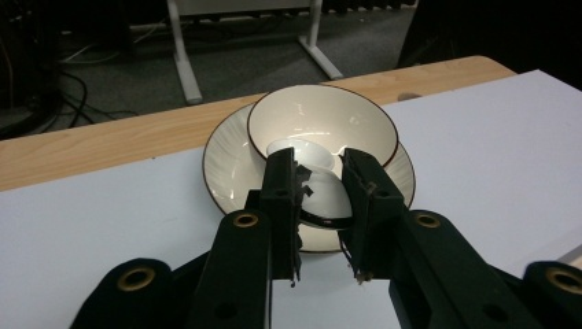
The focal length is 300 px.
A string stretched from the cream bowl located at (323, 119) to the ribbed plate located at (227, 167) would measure 0.097 m.
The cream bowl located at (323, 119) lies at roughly 0.272 m from the camera.
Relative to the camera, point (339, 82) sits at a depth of 0.445 m.
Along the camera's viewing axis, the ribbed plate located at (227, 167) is 0.265 m out.
